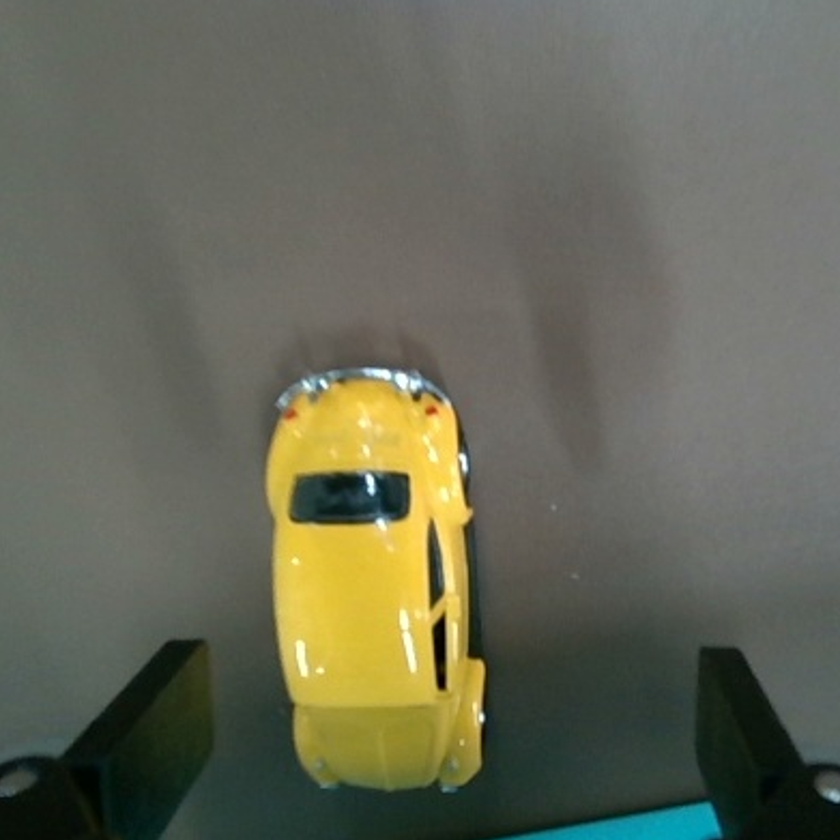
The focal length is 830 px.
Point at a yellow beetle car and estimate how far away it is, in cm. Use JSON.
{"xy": [385, 675], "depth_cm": 17.1}
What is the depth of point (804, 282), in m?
0.19
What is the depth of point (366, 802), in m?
0.22
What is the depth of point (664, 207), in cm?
18.4
